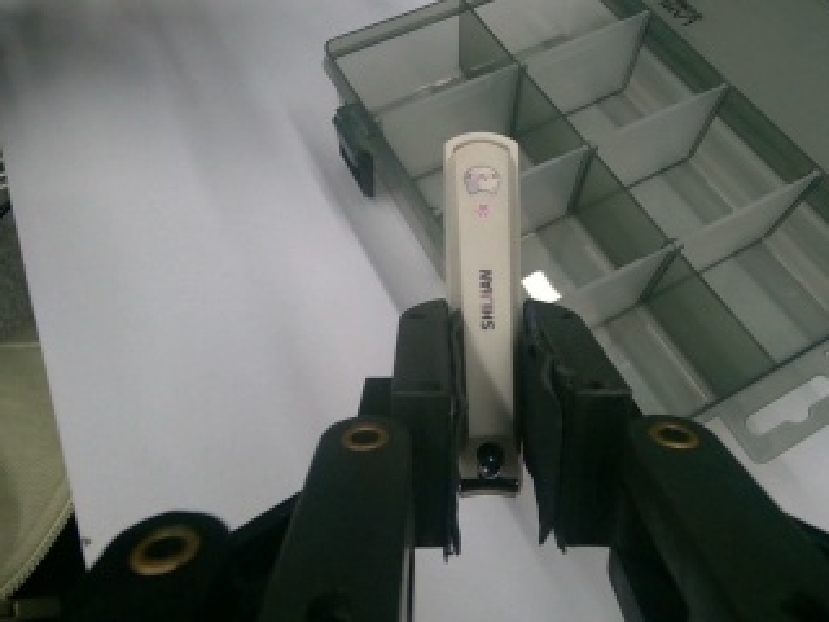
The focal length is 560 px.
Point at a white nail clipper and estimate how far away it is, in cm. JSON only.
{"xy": [480, 154], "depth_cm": 9.3}
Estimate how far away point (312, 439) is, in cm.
19.9
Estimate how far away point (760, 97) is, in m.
0.26
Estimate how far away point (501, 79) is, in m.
0.22
